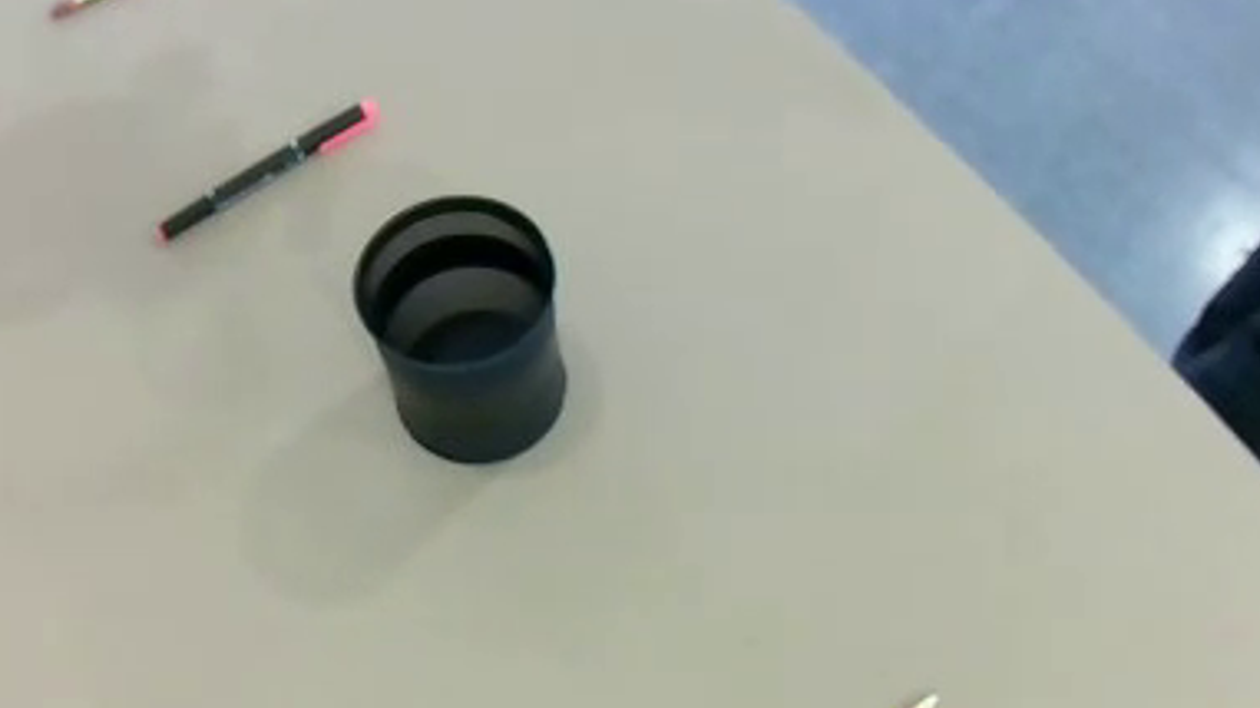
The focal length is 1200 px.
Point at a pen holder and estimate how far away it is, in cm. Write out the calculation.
Position in the image: (451, 282)
Endpoints: (422, 203), (522, 451)
Size in the image = sqrt((522 - 422)^2 + (451 - 203)^2) = 267 px
Real size: about 12.1 cm
Distance = focal length * real size / size in the image = 1200 * 12.1 / 267 = 54.4 cm
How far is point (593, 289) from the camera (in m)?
0.591
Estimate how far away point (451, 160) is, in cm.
62.3
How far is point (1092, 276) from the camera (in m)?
1.722
